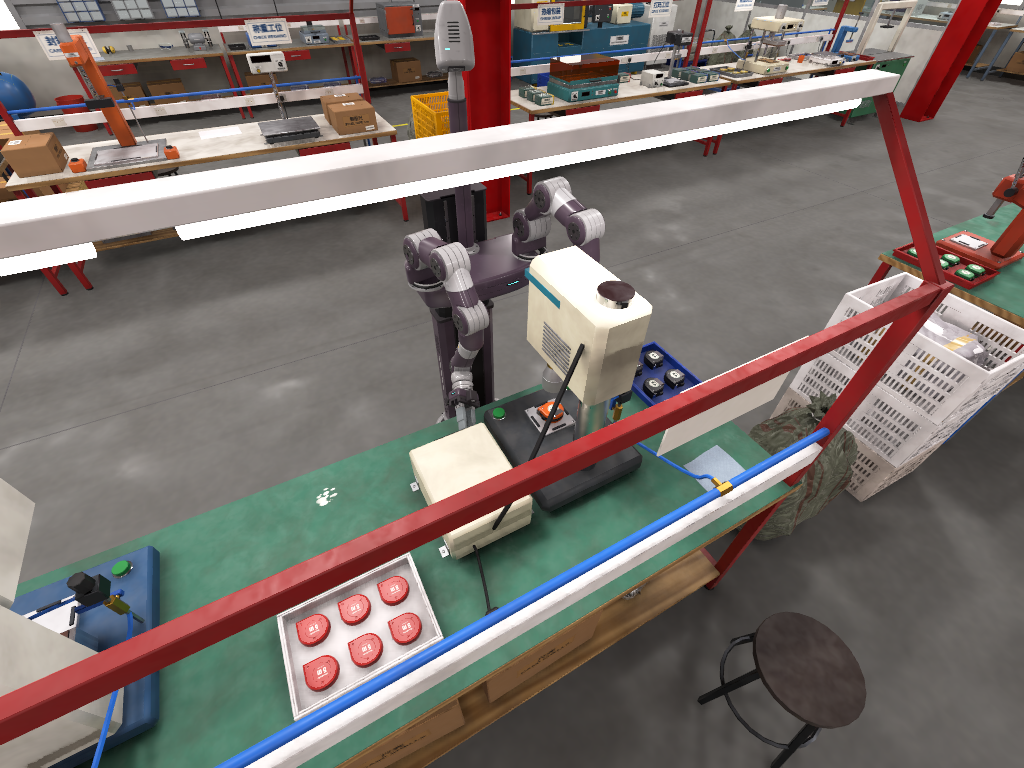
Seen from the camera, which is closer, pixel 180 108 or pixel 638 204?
pixel 180 108

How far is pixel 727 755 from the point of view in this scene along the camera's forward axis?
1.567 metres

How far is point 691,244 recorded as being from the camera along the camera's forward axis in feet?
13.532

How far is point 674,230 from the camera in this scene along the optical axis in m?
4.315

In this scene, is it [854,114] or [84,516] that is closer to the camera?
[84,516]

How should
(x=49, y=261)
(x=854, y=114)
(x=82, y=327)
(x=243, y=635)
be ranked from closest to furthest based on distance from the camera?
(x=49, y=261)
(x=243, y=635)
(x=82, y=327)
(x=854, y=114)

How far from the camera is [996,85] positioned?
8.587m

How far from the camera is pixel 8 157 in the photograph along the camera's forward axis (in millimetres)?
2952

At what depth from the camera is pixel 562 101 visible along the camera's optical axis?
14.811 ft

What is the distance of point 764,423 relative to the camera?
211.2cm

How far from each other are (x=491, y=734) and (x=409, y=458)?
1027 mm

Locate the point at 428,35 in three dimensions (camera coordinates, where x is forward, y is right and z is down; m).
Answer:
(7.243, -1.315, -5.490)

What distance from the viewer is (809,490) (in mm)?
1814

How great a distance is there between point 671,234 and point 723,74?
271.2 centimetres

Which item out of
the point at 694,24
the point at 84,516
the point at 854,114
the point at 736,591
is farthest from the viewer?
the point at 854,114

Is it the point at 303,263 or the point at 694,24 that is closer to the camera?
the point at 303,263

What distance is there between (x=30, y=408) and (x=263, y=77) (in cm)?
627.8

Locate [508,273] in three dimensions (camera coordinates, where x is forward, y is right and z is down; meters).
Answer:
(1.505, -0.011, -0.362)

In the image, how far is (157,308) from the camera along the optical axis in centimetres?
336.9

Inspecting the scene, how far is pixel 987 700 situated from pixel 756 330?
218.7 cm

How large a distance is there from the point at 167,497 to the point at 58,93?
24.400 ft

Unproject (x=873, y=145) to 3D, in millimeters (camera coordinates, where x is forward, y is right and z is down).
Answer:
(6095, 4792, -3162)

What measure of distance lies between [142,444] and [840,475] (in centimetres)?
338.1
